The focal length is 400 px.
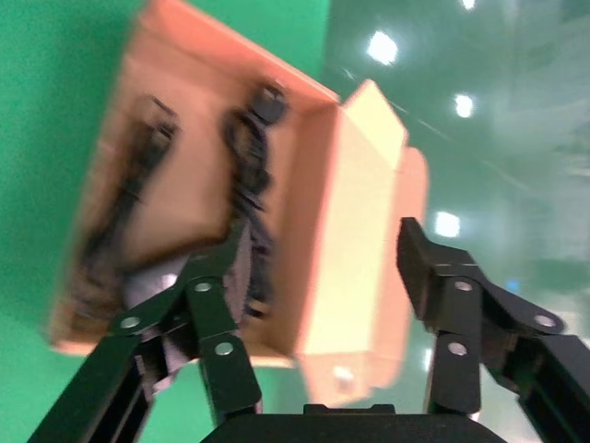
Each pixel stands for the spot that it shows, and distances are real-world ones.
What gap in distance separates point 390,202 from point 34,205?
0.37 m

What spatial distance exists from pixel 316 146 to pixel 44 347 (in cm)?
26.6

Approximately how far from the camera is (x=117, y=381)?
84mm

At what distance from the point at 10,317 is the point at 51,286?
28mm

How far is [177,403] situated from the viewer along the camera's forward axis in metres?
0.33

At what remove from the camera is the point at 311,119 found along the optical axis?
0.39 m

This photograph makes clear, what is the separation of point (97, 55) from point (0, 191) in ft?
0.37

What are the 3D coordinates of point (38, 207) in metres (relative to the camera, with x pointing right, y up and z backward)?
(-0.168, 0.009, -0.264)

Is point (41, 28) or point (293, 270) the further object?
point (293, 270)

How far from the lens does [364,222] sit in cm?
45.8

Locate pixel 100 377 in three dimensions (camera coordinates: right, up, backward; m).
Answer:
(-0.041, -0.033, -0.084)

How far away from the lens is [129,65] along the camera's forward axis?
0.29 meters

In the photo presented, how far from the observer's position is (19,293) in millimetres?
258

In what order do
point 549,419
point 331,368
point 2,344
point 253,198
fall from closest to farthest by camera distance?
point 549,419 < point 2,344 < point 253,198 < point 331,368

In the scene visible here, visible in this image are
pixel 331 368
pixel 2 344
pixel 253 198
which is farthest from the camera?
pixel 331 368

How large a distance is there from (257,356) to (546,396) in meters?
0.26

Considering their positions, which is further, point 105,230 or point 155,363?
point 105,230

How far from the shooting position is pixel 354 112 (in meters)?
0.44

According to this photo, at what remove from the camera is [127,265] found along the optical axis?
0.29 meters

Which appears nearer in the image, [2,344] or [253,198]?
[2,344]

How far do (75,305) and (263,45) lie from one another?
270 millimetres

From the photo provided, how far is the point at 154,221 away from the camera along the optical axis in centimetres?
30.7

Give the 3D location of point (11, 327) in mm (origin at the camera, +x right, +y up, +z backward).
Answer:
(-180, -67, -255)
